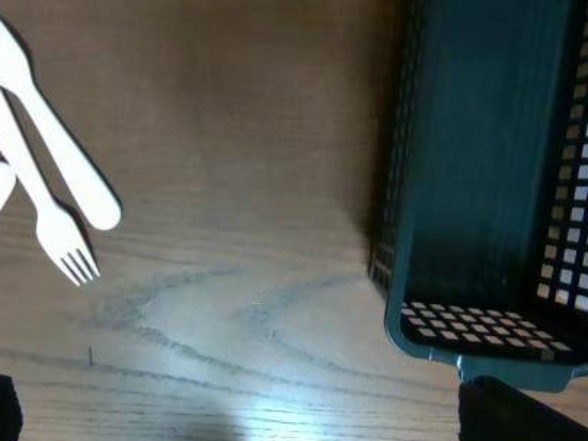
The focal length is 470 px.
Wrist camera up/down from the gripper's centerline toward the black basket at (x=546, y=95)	Up
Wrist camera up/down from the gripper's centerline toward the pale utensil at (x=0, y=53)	Up
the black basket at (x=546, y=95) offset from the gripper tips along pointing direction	9.4 inches
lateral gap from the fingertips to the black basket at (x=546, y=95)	Right 8.0 inches
